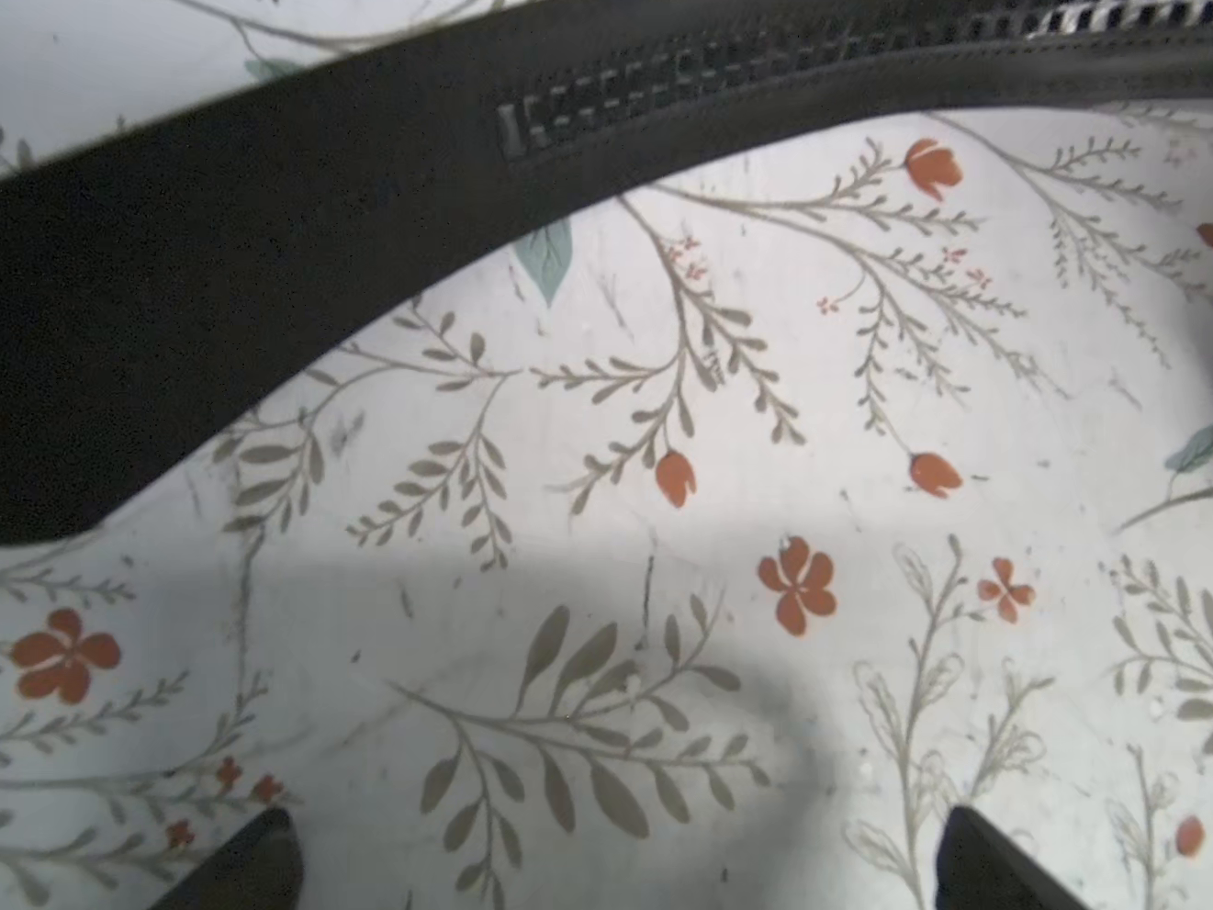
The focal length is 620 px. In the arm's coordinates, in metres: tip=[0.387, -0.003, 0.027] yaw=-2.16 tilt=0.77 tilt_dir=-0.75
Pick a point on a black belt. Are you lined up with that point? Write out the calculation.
Black belt: at (20, 342)
Where the gripper would land, going straight down: (602, 827)
Error right in the image ~ -0.096 m
Error up in the image ~ 0.072 m
Image right, in the arm's axes = (cos(yaw), sin(yaw)) = (cos(-2.16), sin(-2.16)) = (-0.556, -0.831)
Image up, in the arm's axes = (-sin(yaw), cos(yaw)) = (0.831, -0.556)
Move = error right * image right + error up * image up = -0.096 * (-0.556, -0.831) + 0.072 * (0.831, -0.556) = (0.113, 0.040) m
Target = tip + move = (0.387, -0.003) + (0.113, 0.040) = (0.500, 0.037) m
Distance to move = sqrt(0.113**2 + 0.040**2) = 0.120 m
Lined up (within 0.02 m)? 0.120 >= 0.02, so no
